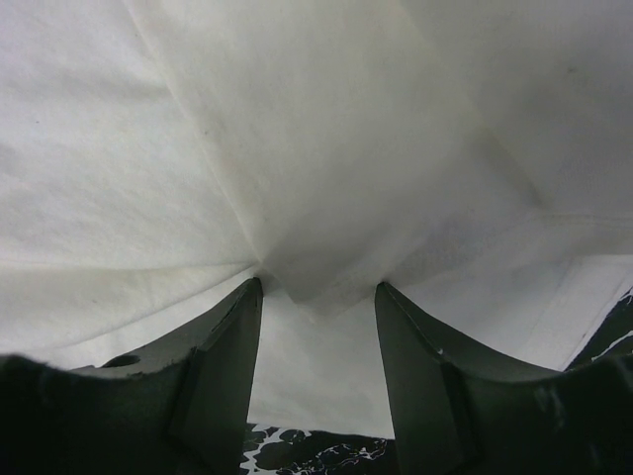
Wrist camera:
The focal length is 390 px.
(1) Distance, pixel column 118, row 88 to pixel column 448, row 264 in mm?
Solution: It's about 124 mm.
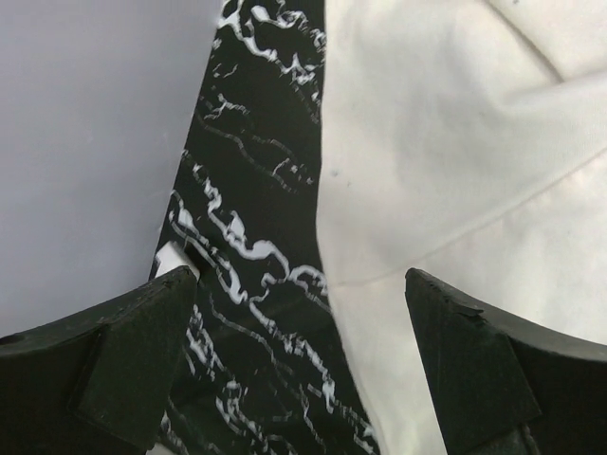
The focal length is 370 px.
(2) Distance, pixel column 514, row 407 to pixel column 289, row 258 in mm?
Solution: It's about 176 mm.
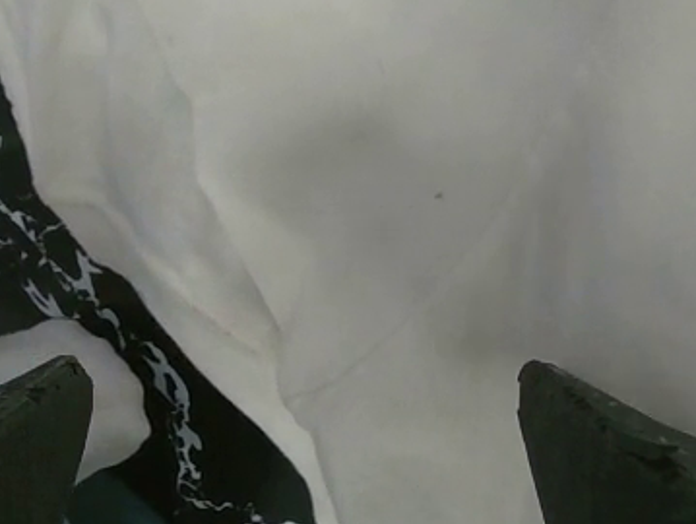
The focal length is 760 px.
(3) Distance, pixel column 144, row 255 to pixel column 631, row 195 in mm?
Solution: It's about 137 mm.
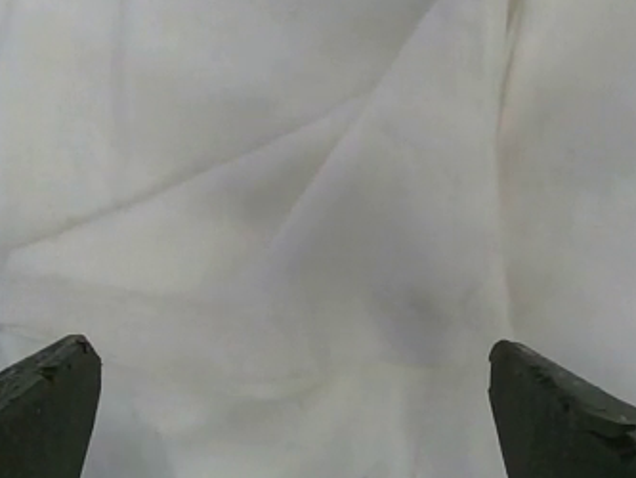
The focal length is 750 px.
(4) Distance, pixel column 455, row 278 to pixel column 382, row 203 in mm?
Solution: It's about 27 mm.
